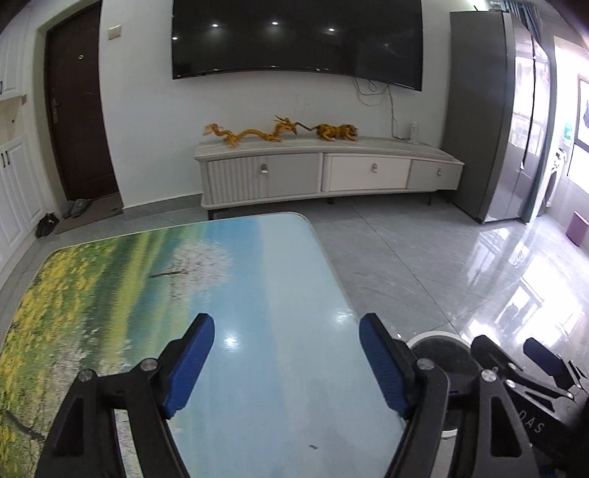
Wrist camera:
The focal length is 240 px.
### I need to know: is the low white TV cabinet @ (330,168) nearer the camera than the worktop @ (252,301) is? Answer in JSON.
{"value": false}

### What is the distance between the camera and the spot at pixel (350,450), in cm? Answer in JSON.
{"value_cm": 13.7}

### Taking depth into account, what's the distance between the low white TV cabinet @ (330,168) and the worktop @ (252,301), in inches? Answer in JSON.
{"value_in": 43.7}

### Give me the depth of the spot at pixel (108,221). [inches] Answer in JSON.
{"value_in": 53.2}

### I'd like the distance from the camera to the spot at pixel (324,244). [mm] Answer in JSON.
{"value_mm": 1165}

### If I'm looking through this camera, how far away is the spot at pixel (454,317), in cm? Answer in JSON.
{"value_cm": 78.9}

